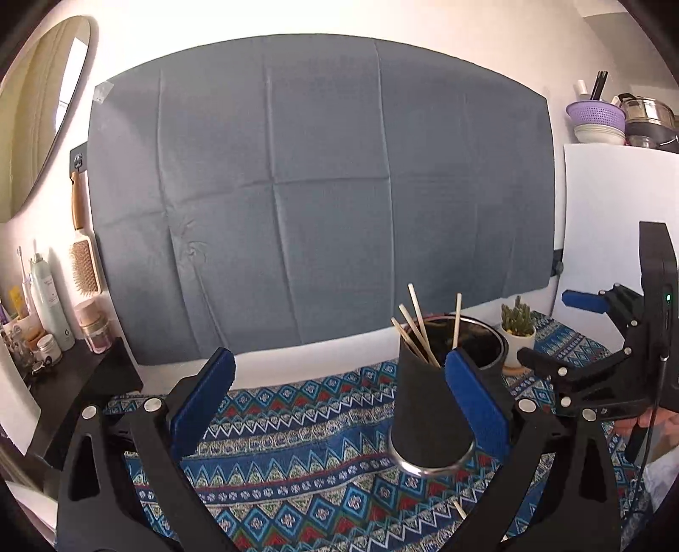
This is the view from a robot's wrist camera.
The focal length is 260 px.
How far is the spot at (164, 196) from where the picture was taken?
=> 0.361 metres
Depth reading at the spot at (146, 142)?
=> 0.321 metres
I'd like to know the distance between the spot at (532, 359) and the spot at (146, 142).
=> 0.593 metres
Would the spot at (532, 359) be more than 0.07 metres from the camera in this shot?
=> yes
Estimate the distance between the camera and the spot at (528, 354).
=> 0.157 metres
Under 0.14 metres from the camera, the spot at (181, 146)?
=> no
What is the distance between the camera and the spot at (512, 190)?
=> 0.516 metres
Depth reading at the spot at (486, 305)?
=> 0.601 metres
